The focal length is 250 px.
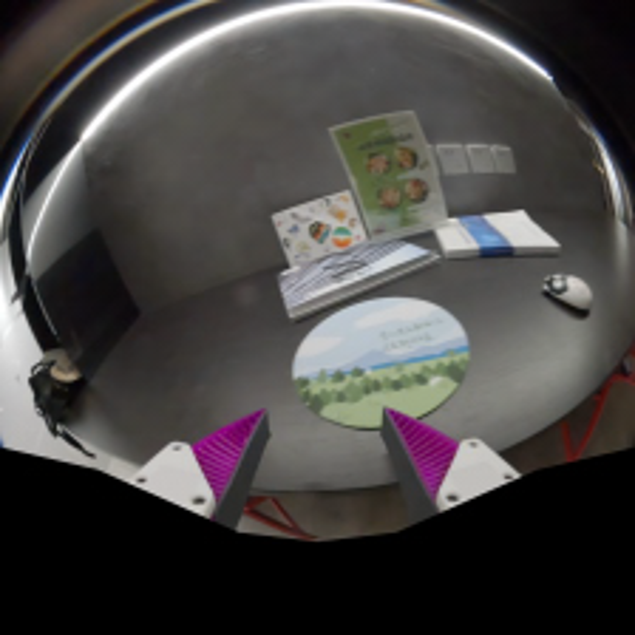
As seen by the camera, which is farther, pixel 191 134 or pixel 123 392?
pixel 191 134

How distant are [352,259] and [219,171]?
448mm

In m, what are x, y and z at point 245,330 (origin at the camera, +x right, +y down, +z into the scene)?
(-0.135, 0.025, 0.448)

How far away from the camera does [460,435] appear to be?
0.558ft

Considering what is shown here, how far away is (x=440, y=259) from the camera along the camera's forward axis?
17.47 inches

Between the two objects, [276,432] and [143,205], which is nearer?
[276,432]

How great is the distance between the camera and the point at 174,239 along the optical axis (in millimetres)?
674

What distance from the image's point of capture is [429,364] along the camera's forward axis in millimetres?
247

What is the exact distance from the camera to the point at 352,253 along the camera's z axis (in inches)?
22.44

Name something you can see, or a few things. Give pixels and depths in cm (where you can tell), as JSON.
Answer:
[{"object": "small white mouse", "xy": [571, 290]}, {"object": "table", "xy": [199, 318], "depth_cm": 57.7}, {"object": "round mat", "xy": [381, 361], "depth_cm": 27.5}]

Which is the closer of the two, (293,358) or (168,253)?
(293,358)

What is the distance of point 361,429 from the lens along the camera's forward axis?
21.4 cm

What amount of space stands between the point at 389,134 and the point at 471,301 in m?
0.419

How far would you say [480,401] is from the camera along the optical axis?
7.38 inches

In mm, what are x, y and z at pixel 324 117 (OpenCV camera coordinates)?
(17, -510, 480)

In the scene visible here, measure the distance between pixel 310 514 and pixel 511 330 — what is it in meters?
1.188

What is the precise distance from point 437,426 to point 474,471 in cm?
13.5

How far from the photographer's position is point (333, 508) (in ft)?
2.989
